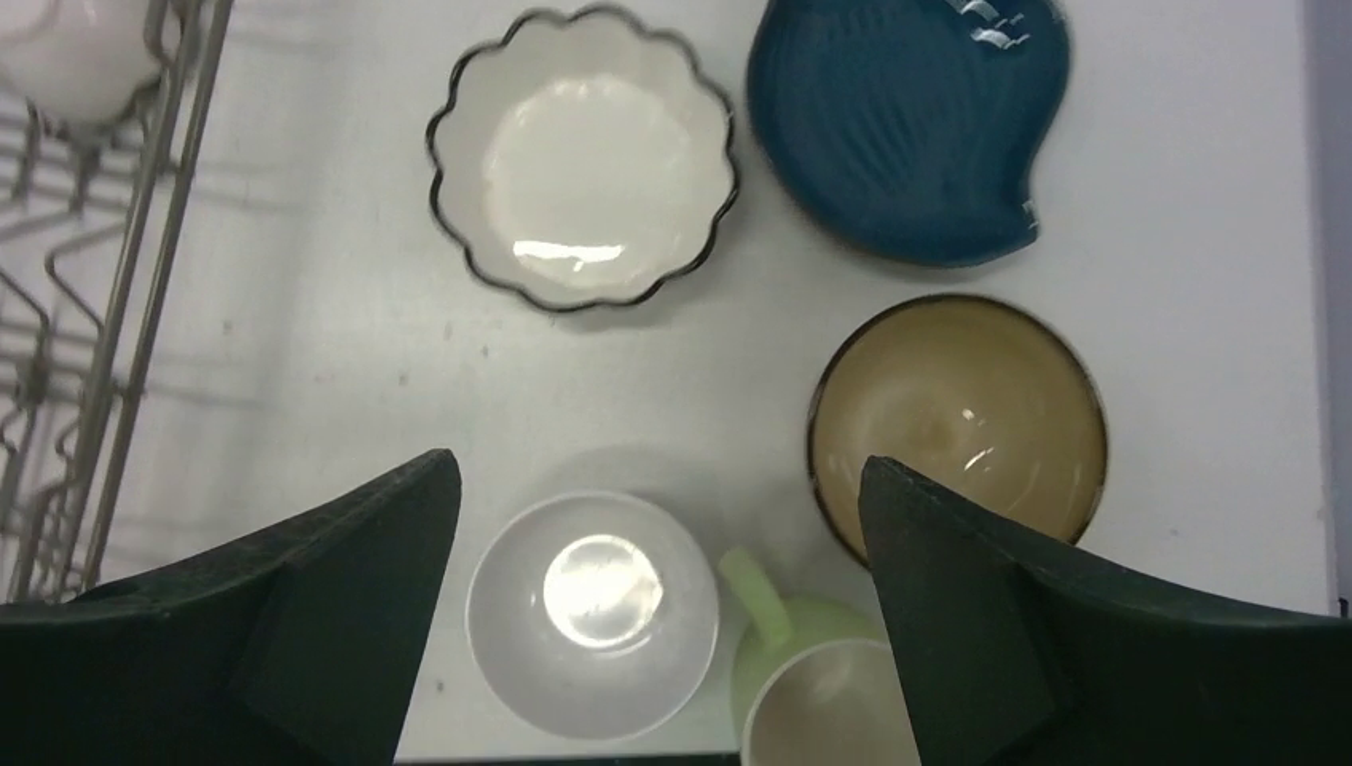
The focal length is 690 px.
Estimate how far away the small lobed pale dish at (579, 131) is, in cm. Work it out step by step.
Real span ≈ 13.5 cm
Edge pixels: (436, 170), (730, 146)
Span in the image = √((730 - 436)² + (170 - 146)²) = 295 px
Depth = focal length × real span / span in the image = 690 × 13.5 / 295 = 31.6 cm
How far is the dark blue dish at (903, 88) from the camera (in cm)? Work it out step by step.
Real span ≈ 14.1 cm
Edge pixels: (754, 133), (1045, 133)
Span in the image = 1045 - 754 = 291 px
Depth = focal length × real span / span in the image = 690 × 14.1 / 291 = 33.4 cm
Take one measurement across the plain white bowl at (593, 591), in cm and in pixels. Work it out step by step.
Real span ≈ 11.1 cm
Edge pixels: (466, 615), (718, 615)
Span in the image = 718 - 466 = 252 px
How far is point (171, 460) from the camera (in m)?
0.35
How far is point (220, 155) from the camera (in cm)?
35.1
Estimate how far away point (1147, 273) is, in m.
0.36
